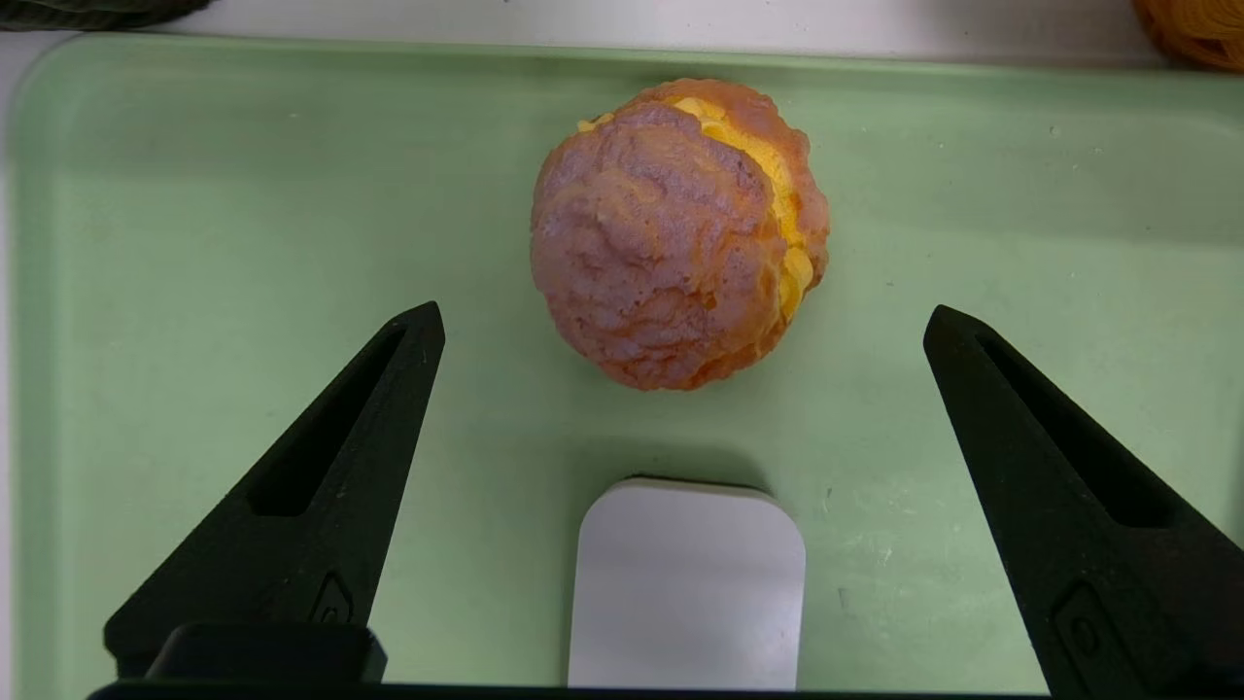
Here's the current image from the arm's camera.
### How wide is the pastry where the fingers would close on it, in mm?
71 mm

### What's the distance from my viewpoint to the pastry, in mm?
129 mm

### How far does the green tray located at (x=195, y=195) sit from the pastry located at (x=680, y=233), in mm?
170 mm

